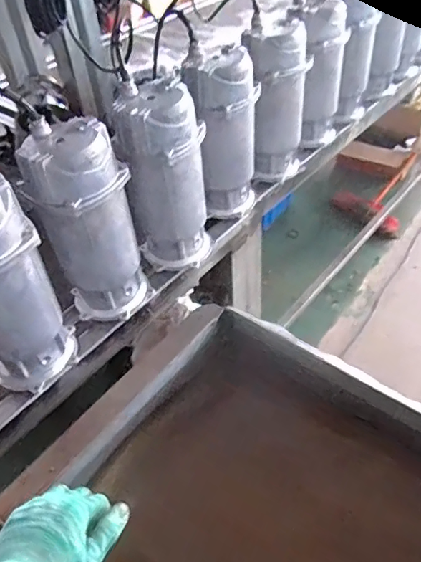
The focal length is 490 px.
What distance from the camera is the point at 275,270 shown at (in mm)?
2076

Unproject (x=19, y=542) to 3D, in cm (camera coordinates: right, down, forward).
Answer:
(-19.2, 26.3, 49.4)

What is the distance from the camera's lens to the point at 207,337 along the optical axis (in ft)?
2.640

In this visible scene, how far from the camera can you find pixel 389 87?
1.348 m

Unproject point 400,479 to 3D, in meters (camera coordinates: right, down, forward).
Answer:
(0.291, 0.304, 0.741)

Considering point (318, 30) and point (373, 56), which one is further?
point (373, 56)

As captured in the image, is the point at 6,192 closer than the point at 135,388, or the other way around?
the point at 6,192

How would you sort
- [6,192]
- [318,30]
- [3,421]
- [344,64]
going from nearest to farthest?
[6,192], [3,421], [318,30], [344,64]

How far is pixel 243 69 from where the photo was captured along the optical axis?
0.812m

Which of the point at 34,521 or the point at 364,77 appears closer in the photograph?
the point at 34,521

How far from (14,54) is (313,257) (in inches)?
54.71

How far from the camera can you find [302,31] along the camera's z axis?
91.9cm

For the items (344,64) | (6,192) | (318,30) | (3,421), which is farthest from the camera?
(344,64)

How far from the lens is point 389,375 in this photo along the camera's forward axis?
5.412ft

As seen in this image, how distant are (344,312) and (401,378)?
0.372 meters

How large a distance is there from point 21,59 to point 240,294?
77.0 centimetres

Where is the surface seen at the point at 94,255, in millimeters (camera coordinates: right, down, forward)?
(-169, -37, 710)

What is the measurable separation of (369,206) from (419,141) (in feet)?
1.526

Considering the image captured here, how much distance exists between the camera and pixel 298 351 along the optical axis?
0.793m

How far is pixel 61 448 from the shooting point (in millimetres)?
650

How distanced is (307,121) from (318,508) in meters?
0.789

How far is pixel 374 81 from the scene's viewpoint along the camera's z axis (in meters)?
1.257

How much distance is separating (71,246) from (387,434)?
1.840ft
